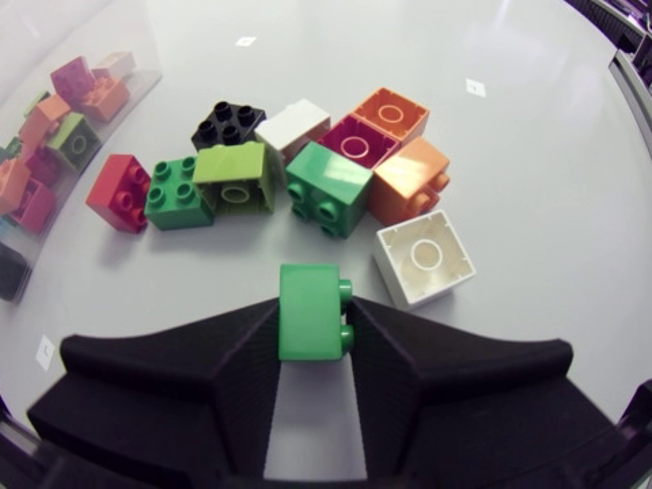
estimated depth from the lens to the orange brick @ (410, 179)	11.9 centimetres.
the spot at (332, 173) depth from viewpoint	12.1 centimetres.
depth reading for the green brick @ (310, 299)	9.8 centimetres.
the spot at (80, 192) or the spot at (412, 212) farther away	The spot at (80, 192).
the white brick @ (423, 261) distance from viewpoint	11.7 centimetres.
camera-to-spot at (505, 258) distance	13.8 centimetres.
